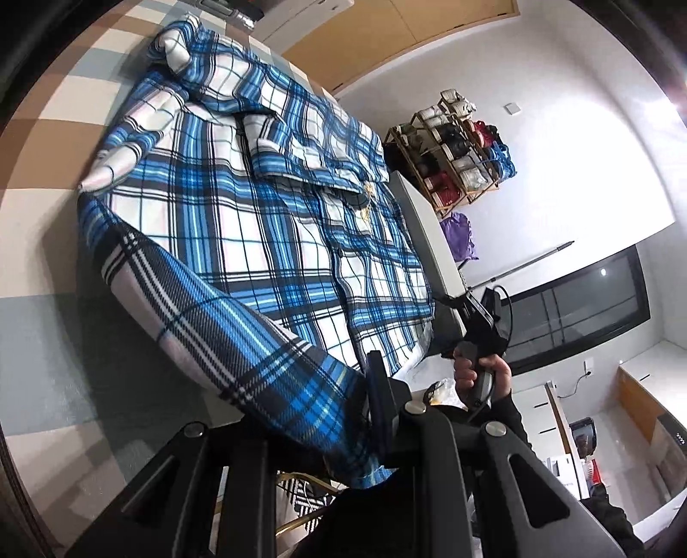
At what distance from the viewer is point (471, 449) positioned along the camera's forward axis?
0.065m

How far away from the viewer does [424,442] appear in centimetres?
6.5

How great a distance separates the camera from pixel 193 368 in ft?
0.228

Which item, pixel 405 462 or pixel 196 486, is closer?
pixel 196 486

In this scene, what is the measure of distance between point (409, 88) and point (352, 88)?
549 mm

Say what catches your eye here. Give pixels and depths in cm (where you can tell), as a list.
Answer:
- plaid shirt [266, 206]: 18.8 cm
- checked bed cover [52, 129]
- sleeve [215, 309]: 7.6 cm

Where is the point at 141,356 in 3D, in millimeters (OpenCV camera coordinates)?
(-97, 31, 94)

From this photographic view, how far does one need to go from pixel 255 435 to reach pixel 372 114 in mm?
2277

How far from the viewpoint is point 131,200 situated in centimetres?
9.9

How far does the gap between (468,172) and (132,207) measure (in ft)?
4.849

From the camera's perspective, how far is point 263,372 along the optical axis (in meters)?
0.077

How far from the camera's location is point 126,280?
0.061 metres

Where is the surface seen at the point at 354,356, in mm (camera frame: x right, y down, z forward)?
(8, 55, 220)

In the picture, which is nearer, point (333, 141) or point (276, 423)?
point (276, 423)

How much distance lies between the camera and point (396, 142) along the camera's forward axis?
1453mm

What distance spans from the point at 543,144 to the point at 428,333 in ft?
5.463

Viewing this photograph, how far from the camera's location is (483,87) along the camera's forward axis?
127.1 cm

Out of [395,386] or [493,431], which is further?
[395,386]
